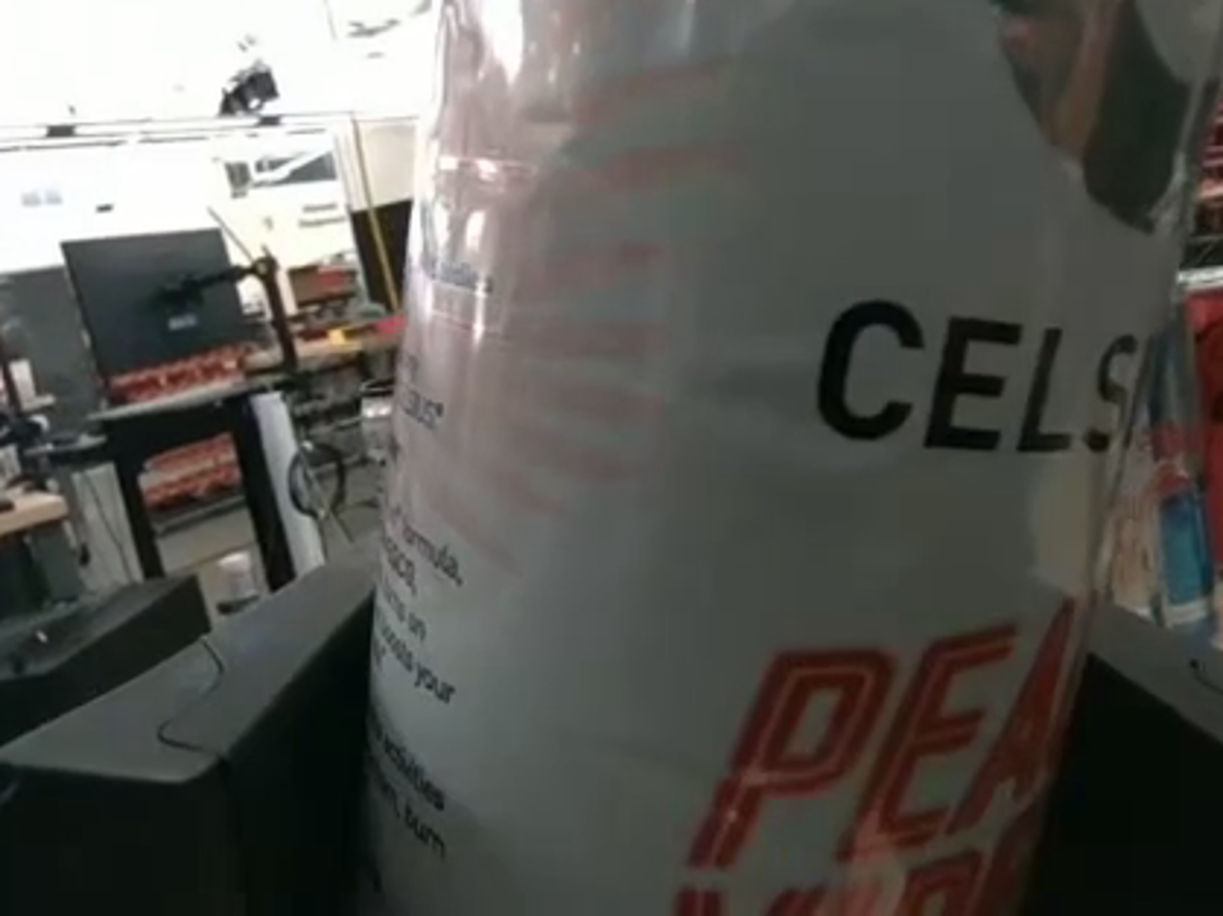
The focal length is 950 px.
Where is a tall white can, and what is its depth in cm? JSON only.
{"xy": [827, 86], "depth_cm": 5.2}
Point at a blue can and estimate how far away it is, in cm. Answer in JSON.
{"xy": [1171, 404], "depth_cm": 33.1}
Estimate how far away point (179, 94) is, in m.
4.700
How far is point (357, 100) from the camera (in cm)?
500.1
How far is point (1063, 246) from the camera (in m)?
0.055
